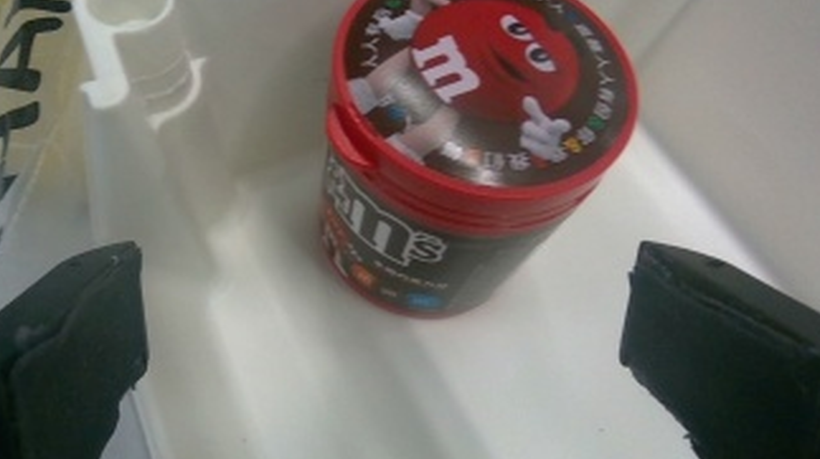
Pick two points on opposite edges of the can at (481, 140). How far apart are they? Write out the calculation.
Actual size ≈ 5.8 cm
Edge pixels: (328, 134), (624, 146)
Size in pixels = √((624 − 328)² + (146 − 134)²) = 296 px
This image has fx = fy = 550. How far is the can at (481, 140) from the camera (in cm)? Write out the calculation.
Depth = focal length × actual size ÷ size in pixels = 550 × 5.8 ÷ 296 = 10.8 cm
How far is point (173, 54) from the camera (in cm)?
11.5
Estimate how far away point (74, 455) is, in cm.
6.6
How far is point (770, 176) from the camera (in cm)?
17.6
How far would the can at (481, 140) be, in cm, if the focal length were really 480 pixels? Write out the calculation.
Depth = focal length × actual size ÷ size in pixels = 480 × 5.8 ÷ 296 = 9.4 cm
